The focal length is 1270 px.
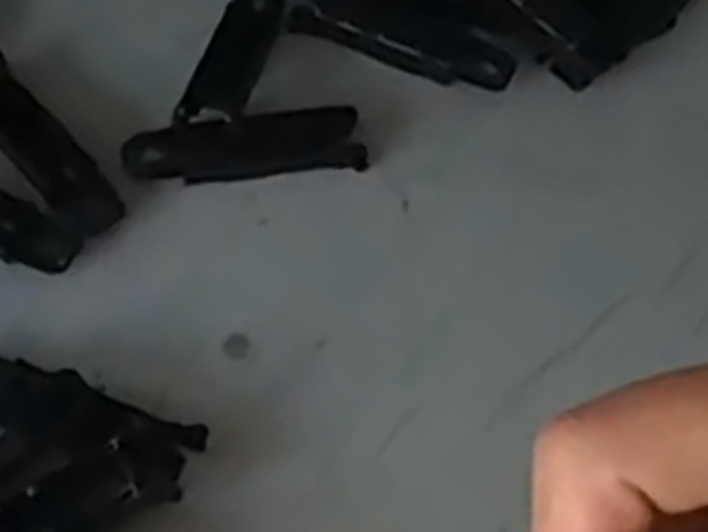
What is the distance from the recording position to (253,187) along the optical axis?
34.1cm

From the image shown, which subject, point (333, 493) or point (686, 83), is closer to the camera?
point (333, 493)

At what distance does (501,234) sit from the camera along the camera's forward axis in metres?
0.340

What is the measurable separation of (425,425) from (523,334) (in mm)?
36

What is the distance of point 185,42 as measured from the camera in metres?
0.360

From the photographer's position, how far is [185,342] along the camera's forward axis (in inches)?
12.50

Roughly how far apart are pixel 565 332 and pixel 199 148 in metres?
0.106

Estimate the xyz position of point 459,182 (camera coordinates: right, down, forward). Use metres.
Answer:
(0.028, -0.023, 0.346)

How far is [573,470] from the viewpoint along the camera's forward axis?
193 mm

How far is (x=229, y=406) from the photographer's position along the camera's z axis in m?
0.311

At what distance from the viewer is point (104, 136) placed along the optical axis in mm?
339

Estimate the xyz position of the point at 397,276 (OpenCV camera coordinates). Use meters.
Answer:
(0.011, 0.003, 0.334)

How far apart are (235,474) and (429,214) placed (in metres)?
0.088

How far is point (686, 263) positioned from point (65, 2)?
7.48 inches

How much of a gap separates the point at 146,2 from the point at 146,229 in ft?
0.256

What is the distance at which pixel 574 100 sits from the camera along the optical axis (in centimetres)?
35.6

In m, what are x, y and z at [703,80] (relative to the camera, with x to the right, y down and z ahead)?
(0.096, -0.052, 0.359)

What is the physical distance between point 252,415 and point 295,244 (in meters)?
0.049

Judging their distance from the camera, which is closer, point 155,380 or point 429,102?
point 155,380

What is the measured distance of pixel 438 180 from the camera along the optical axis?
0.346 meters
